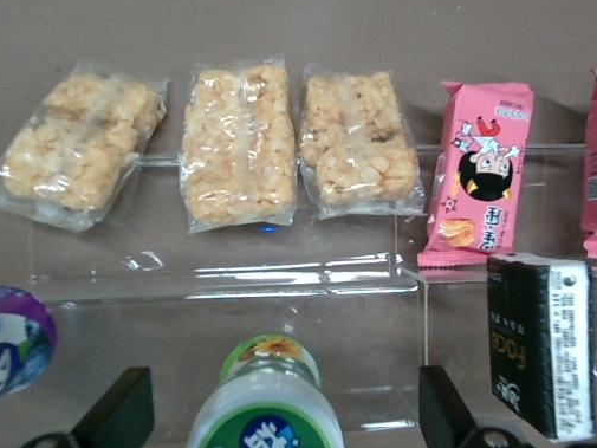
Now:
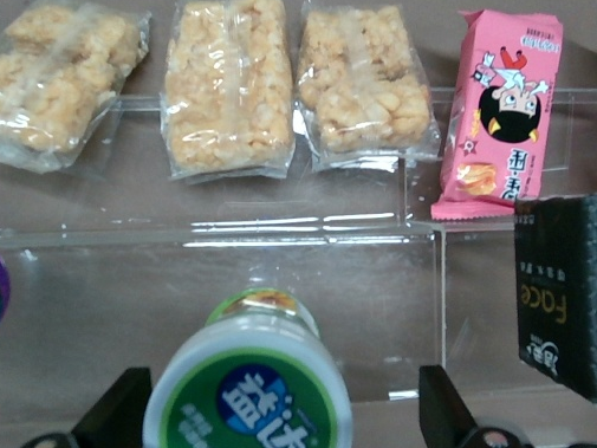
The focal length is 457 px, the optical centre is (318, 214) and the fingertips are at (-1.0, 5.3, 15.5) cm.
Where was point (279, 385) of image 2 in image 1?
[288, 431]
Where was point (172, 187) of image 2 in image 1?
[189, 237]
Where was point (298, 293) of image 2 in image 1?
[301, 334]
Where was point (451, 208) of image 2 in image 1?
[435, 256]
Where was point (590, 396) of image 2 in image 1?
[543, 431]
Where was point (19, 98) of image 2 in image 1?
[58, 165]
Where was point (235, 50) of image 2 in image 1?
[245, 115]
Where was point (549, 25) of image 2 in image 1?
[520, 95]
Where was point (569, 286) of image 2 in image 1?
[526, 339]
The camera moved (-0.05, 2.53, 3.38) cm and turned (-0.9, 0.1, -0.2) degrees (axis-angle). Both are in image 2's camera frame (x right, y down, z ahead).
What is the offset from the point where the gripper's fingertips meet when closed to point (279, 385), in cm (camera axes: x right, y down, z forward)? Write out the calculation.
Same point in image 1: (288, 431)
Lens distortion: small
Corrected for the turn = (288, 431) rotated by (0.9, -0.1, 0.2) degrees = (287, 422)
Disparity in y = 422 - 385 = 37 px
Pixels from centre = 422 - 214 = 208 px
Depth = (focal length × move down - pixels from centre × move ahead) / disparity = (457 × 2.53 - 208 × 3.38) / 37 = (1156.21 - 703.04) / 37 = 453.17 / 37 = 12.2 cm
Right of the camera = (x - centre x) × depth / focal length = (279 - 318) × 12.2 / 457 = -1.0 cm
Down from the camera = (y - centre y) × depth / focal length = (385 - 214) × 12.2 / 457 = 4.6 cm
Offset = (right, down, depth) - fingertips = (-1.0, 4.6, 12.2) - (-1.0, 5.3, 15.5) = (0.0, -0.7, -3.3) cm
Between the fingers? maybe
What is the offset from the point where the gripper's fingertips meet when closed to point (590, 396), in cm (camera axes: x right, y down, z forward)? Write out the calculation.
Same point in image 1: (543, 431)
Lens distortion: small
Corrected for the turn = (543, 431) rotated by (0.9, -0.1, 0.2) degrees = (540, 423)
Disparity in x = 540 - 590 = -50 px
Pixels from centre = 540 - 318 = 222 px
Depth = (focal length × move right - pixels from centre × move ahead) / disparity = (457 × (-0.05) - 222 × 3.38) / (-50) = (-22.85 - 750.36) / (-50) = -773.21 / (-50) = 15.5 cm
Right of the camera = (x - centre x) × depth / focal length = (590 - 318) × 15.5 / 457 = 9.2 cm
Down from the camera = (y - centre y) × depth / focal length = (396 - 214) × 15.5 / 457 = 6.2 cm
Offset = (right, down, depth) - fingertips = (9.2, 6.2, 15.5) - (-1.0, 5.3, 15.5) = (10.2, 0.9, 0.0) cm
Between the fingers? no
